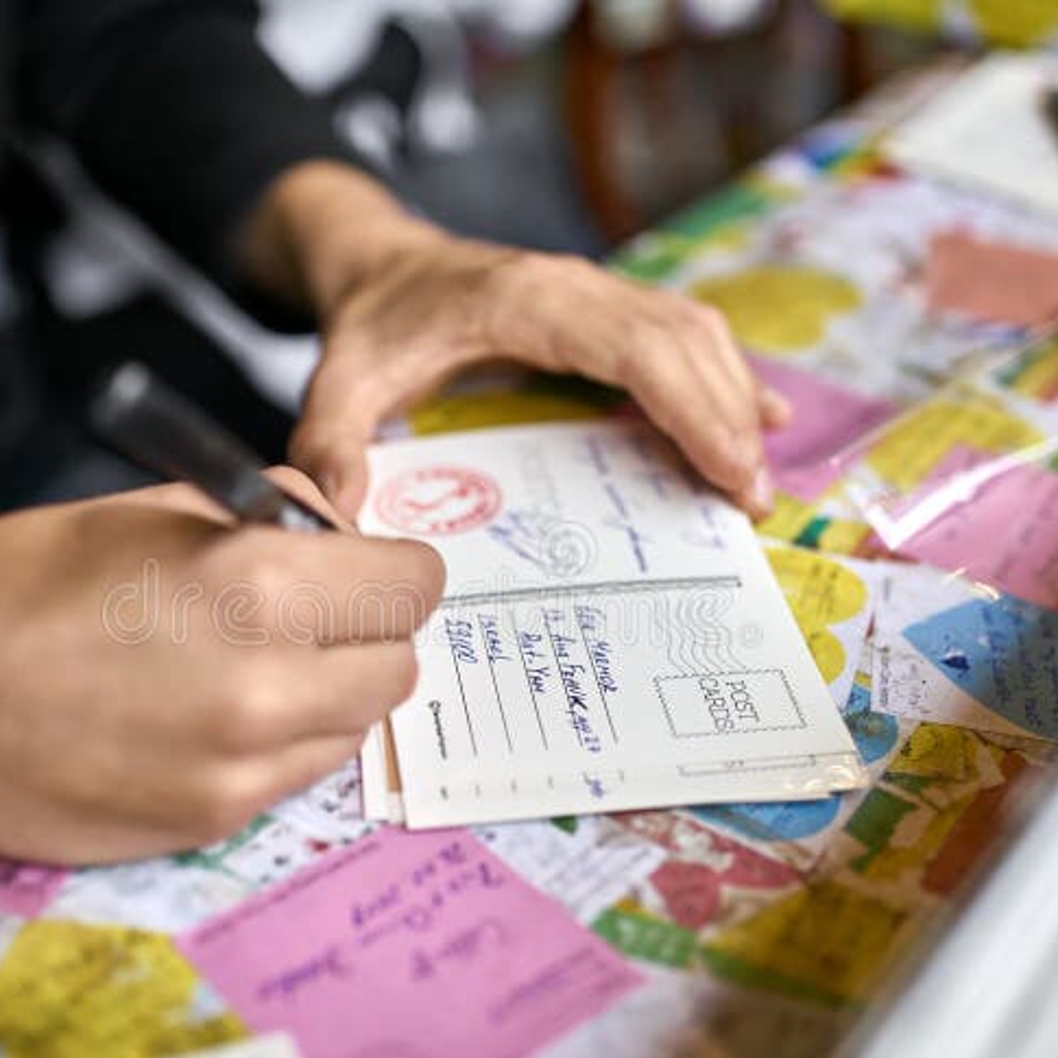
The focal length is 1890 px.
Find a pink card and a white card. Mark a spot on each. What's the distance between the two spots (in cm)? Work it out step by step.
Pink card: at (406, 974), depth: about 46.8 cm
White card: at (596, 635), depth: about 55.9 cm
Difference in the image plane: about 9.8 cm
Depth difference = 55.9 - 46.8 = 9.1 cm
Distance = sqrt(difference in the image plane^2 + depth difference^2) = sqrt(9.8^2 + 9.1^2) = 13.4 cm
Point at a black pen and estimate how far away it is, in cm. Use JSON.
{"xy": [190, 448], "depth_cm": 45.4}
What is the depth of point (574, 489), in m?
0.629
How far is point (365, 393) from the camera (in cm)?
65.4
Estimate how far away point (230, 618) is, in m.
0.474
